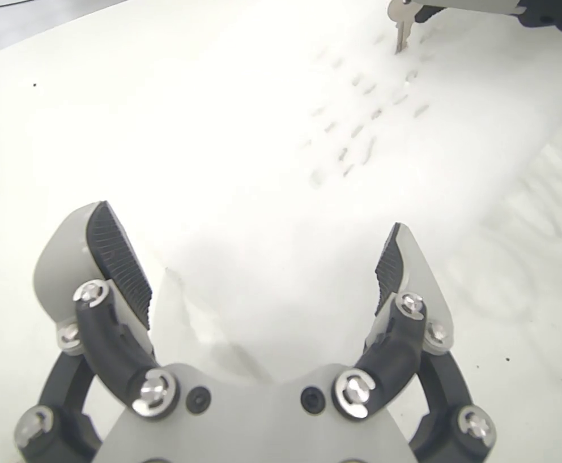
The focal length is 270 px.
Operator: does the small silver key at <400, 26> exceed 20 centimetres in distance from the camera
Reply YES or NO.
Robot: NO
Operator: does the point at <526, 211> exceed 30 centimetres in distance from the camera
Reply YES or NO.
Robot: NO
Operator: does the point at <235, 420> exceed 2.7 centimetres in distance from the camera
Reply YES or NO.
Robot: YES
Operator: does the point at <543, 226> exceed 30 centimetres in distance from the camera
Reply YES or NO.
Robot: NO
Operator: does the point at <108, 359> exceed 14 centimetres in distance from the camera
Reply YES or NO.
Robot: NO
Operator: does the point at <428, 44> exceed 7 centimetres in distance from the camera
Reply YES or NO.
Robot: YES
